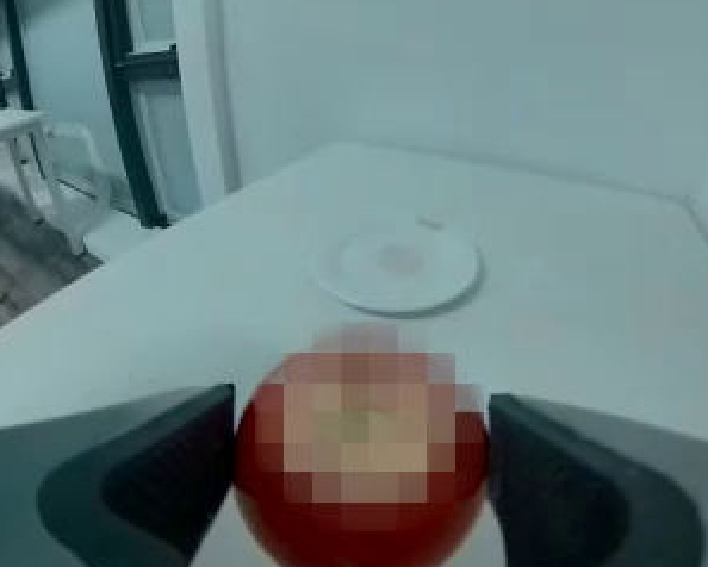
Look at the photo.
closer to camera (the apple at [363, 491] vs the point at [91, 389]) = apple at [363, 491]
the point at [292, 134] depth value (mm) = 710
camera-to-point at [518, 327] distance (mm) = 267
depth of the point at [601, 456] (mm) = 56
camera range to the point at [327, 325] (mm) = 278
viewer distance to the point at [337, 303] (mm) = 297
range to the point at [299, 127] (mm) = 690
